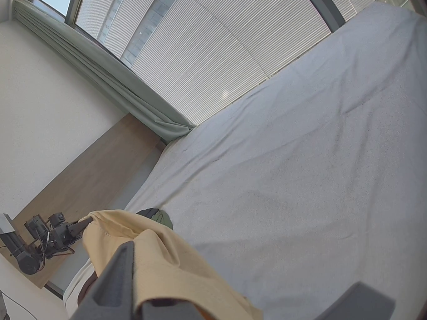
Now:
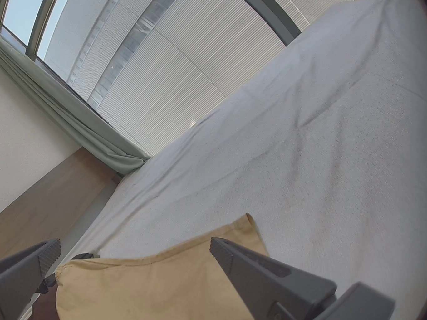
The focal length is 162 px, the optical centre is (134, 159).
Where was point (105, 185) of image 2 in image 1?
[151, 150]
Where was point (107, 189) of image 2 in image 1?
[153, 154]
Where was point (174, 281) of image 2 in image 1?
[254, 217]
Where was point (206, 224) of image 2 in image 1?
[272, 179]
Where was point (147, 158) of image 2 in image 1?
[193, 127]
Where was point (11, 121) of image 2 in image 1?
[58, 90]
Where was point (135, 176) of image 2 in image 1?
[182, 143]
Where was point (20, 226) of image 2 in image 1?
[76, 187]
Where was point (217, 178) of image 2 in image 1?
[277, 146]
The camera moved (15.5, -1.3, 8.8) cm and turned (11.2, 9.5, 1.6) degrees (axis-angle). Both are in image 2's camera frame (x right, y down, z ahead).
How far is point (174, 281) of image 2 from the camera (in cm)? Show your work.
In image 1: (254, 217)
Lens distortion: too large to triangulate
Estimated depth: about 21.6 cm
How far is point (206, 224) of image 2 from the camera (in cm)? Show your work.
In image 1: (272, 179)
Lens distortion: too large to triangulate
Estimated depth: about 27.5 cm
